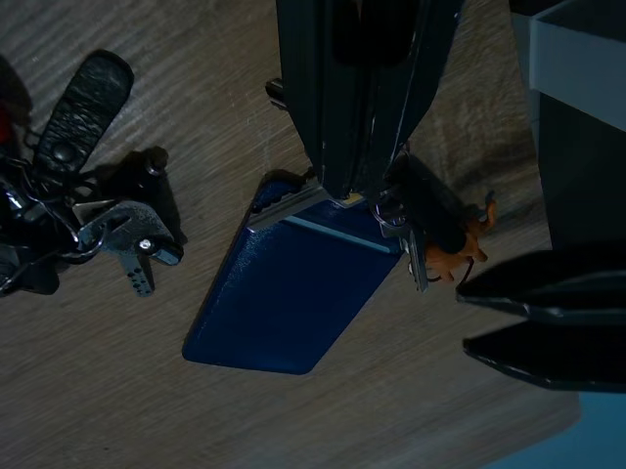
range to pixel (440, 319) (centimetres) ... 21.9
pixel (213, 376)–pixel (251, 425) distance (centimetres) ... 5.5
pixel (403, 378) vs pixel (295, 106) farther ... pixel (403, 378)
pixel (251, 425) compared to pixel (65, 289), nearer ... pixel (65, 289)
pixel (243, 387) depth (centimetres) ... 21.4
